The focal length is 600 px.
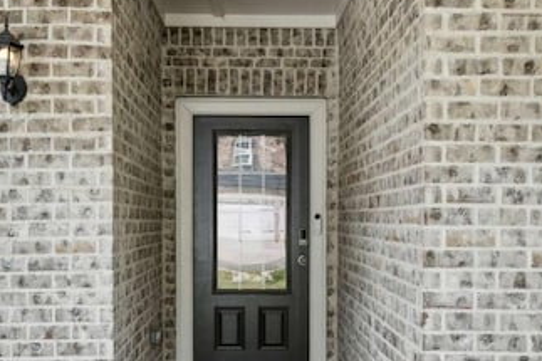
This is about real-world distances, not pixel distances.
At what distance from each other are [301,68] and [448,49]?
229 centimetres

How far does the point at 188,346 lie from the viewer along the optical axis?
4437mm

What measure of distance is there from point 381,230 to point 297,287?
5.40ft

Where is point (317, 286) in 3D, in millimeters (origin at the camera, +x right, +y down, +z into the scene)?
(356, 809, 4498)

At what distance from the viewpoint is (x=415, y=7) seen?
2.48 metres

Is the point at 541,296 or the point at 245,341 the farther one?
the point at 245,341

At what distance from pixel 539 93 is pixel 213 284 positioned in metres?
2.88

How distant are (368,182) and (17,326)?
78.2 inches

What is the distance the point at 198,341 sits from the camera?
449 cm

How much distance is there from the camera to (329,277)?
4477 millimetres

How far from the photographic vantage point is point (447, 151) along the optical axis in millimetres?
2313

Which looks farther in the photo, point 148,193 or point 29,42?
point 148,193

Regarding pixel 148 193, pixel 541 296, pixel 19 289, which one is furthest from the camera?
pixel 148 193

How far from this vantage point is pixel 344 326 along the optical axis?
164 inches

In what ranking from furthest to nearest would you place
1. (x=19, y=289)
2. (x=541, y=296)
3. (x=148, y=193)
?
(x=148, y=193) > (x=19, y=289) > (x=541, y=296)

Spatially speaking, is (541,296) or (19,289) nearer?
(541,296)

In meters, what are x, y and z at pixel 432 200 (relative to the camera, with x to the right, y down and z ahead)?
(0.62, 0.08, 2.30)

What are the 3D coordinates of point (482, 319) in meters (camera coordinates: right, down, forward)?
(0.82, 0.54, 2.28)

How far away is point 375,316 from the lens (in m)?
3.15

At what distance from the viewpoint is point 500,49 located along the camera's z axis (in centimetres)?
235

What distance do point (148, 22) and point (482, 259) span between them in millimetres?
2623

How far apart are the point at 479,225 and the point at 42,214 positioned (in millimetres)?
1954

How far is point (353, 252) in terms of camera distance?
12.7 feet
